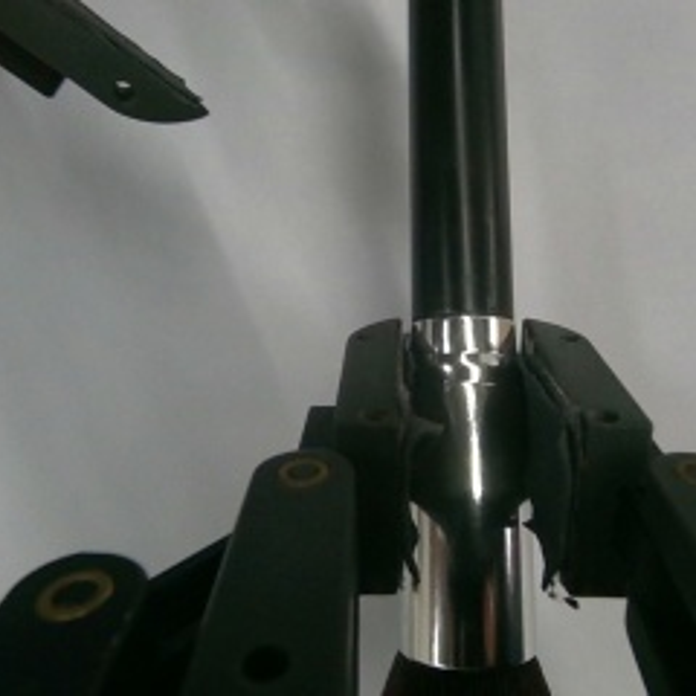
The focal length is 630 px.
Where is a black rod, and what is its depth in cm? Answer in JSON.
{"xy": [459, 140], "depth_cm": 9.5}
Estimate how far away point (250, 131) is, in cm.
16.4
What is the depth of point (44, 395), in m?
0.157
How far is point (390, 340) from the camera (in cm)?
10.0
